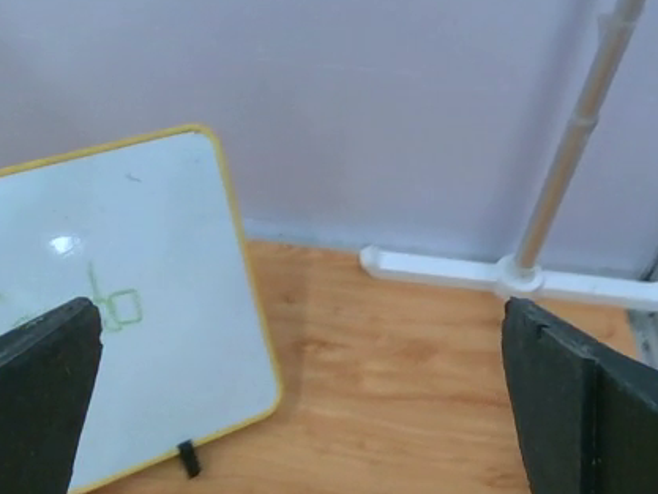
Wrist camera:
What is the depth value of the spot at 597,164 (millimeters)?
About 760 mm.
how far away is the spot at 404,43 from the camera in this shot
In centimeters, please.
Around 67.5 cm.
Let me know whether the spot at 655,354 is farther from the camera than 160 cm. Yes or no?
no
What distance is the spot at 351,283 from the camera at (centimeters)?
Close to 80.2 cm.
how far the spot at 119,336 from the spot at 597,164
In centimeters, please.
I'd say 54.0 cm.
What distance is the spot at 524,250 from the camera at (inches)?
It's roughly 30.1 in from the lens.
